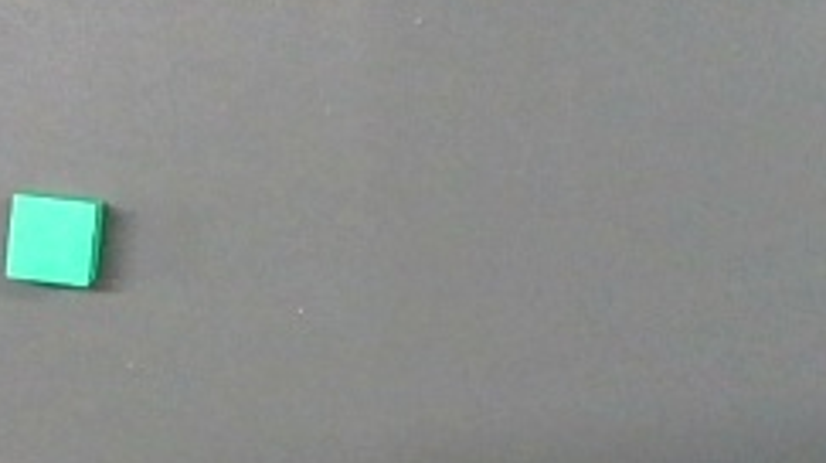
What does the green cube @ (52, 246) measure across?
3.8 cm.
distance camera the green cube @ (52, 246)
56.6 cm.
